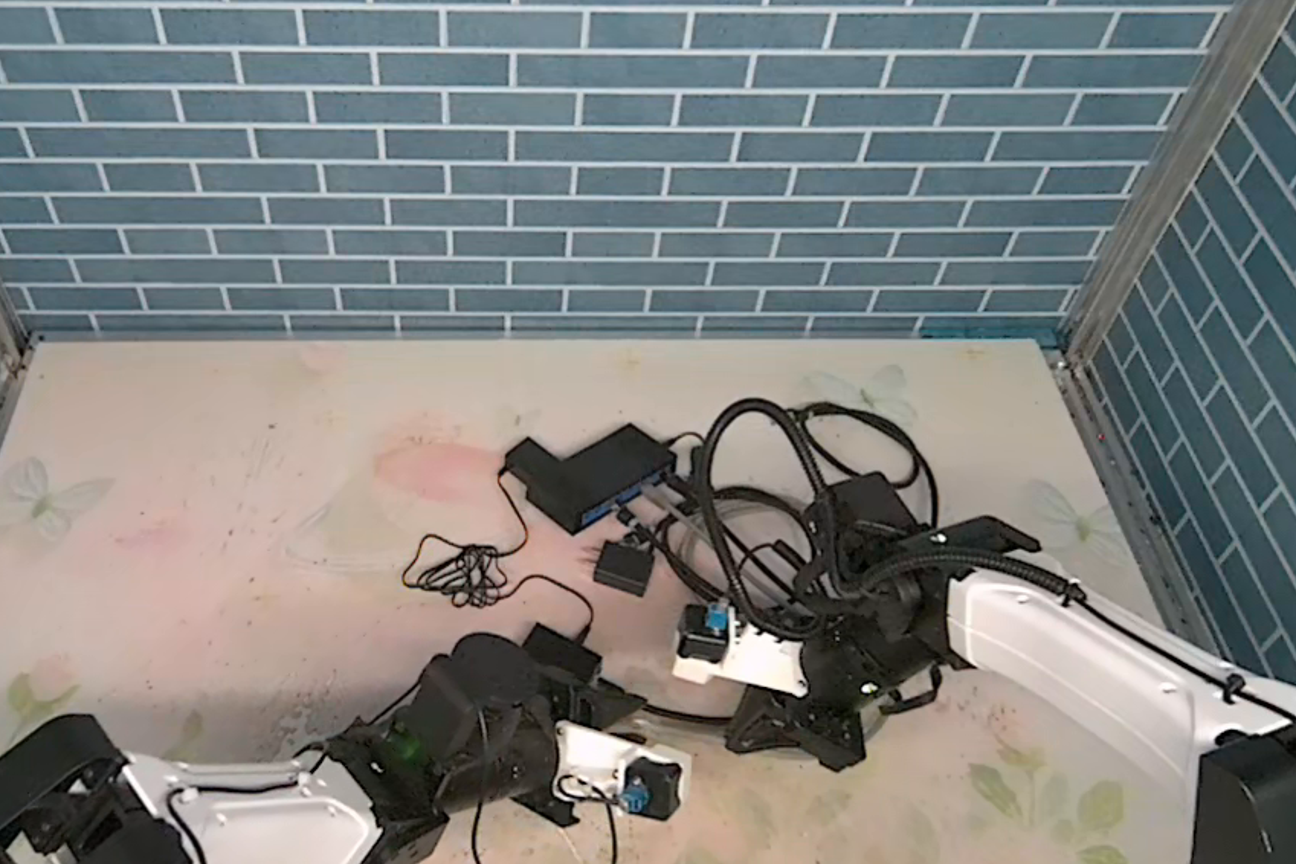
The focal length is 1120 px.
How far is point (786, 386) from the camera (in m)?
1.226
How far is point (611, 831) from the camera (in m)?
0.691
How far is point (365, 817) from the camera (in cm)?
62.5
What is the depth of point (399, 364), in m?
1.235
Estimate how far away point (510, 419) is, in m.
1.173
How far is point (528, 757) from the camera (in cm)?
74.5
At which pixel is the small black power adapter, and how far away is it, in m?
(623, 565), 1.037 m
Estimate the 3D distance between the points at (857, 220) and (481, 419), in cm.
43.9
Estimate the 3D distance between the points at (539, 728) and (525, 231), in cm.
58.5
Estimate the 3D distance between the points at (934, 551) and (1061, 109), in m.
0.625
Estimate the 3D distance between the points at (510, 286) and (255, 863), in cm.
78.0
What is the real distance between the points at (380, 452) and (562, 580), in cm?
23.7
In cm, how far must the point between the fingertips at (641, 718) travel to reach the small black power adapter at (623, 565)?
21.3
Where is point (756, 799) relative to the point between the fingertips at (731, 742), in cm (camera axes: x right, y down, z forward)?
3.2, 6.1, 5.8
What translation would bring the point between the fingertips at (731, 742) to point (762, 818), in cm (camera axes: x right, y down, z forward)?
3.4, 7.4, 4.8
